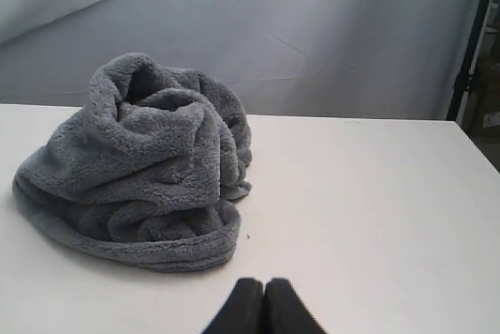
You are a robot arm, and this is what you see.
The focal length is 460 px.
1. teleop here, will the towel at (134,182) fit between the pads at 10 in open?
Yes.
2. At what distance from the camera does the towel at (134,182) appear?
0.38 m.
